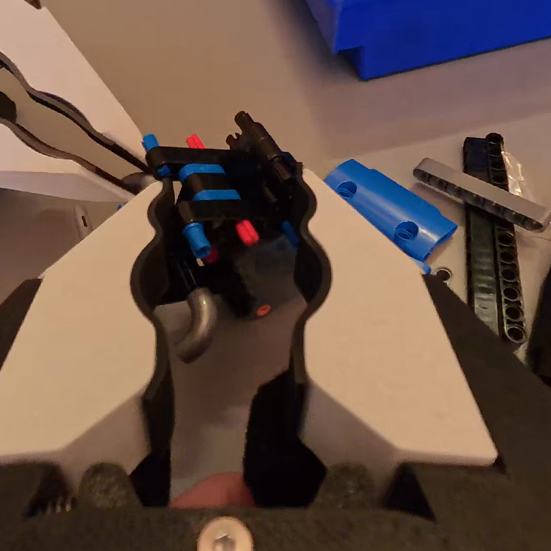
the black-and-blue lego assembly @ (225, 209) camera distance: 5.0 inches
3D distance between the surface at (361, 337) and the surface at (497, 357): 0.9 inches
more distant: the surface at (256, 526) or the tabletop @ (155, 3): the tabletop @ (155, 3)
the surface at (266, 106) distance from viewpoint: 10.0 inches
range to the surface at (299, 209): 5.0 inches
